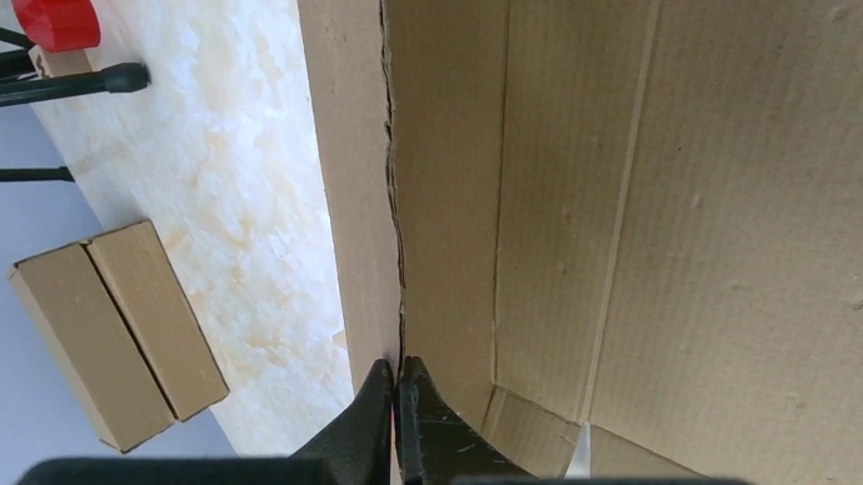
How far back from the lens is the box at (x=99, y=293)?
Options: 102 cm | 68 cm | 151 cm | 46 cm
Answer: 46 cm
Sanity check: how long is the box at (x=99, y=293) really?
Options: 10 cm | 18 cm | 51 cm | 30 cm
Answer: 18 cm
